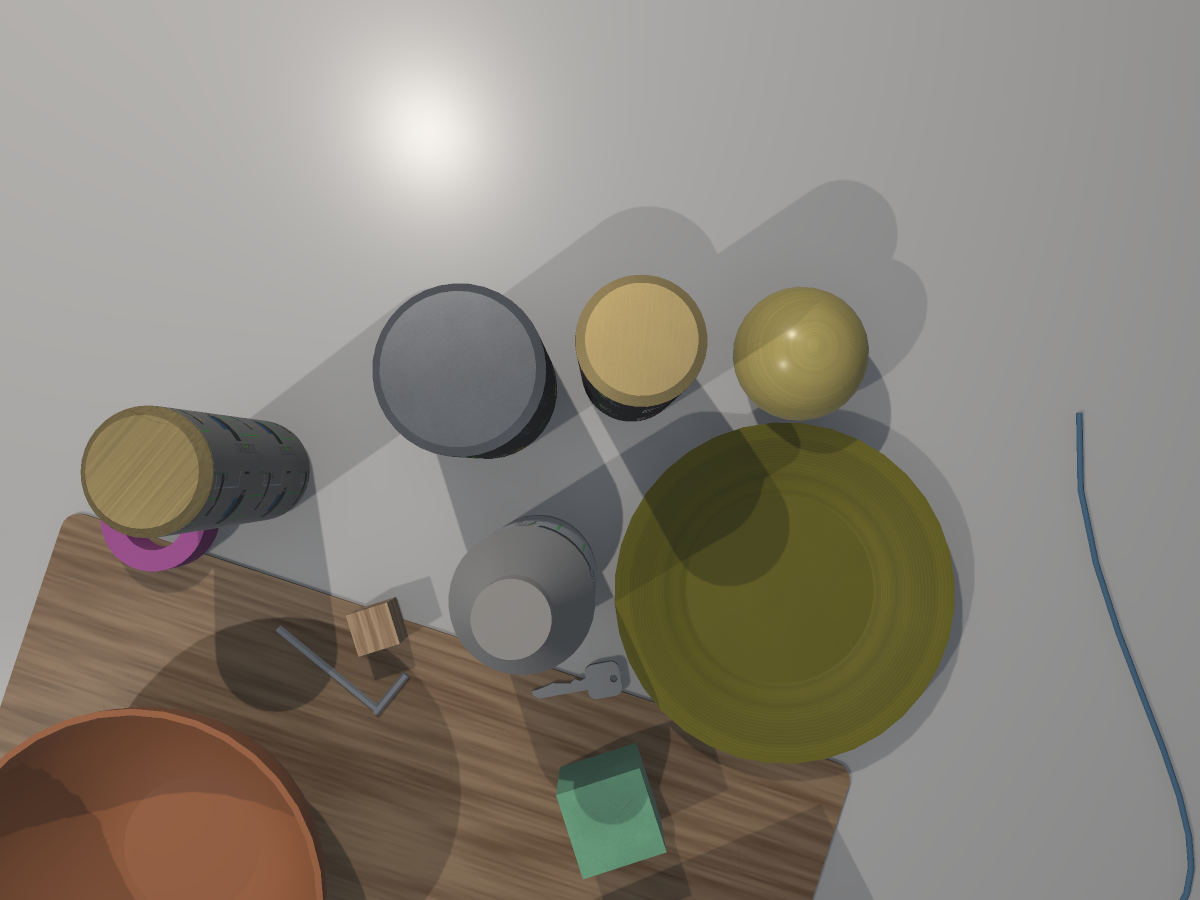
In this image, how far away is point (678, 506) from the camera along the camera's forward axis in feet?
1.619

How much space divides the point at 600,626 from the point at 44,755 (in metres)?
0.277

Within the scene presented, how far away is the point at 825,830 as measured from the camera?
0.503 meters

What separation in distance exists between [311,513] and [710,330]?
0.235 meters

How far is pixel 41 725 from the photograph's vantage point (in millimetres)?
504

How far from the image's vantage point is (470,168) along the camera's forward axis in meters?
0.511

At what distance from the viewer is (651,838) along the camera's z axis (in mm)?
460

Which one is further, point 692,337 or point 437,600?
point 437,600

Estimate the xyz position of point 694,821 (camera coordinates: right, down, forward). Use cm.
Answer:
(5.0, 19.7, 50.3)

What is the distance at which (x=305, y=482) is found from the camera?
0.499 meters

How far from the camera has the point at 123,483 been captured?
37.4 cm

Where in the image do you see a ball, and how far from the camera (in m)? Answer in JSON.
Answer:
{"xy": [800, 353], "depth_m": 0.443}

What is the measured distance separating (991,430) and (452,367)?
0.294 metres

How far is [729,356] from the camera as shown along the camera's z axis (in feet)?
1.671

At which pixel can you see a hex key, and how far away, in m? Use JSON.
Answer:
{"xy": [342, 679], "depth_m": 0.501}

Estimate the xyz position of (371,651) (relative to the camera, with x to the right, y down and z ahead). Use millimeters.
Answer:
(-116, 103, 483)

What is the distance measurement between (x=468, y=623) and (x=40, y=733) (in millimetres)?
218

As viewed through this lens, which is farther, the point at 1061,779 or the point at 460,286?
the point at 1061,779

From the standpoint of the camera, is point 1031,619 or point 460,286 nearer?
point 460,286
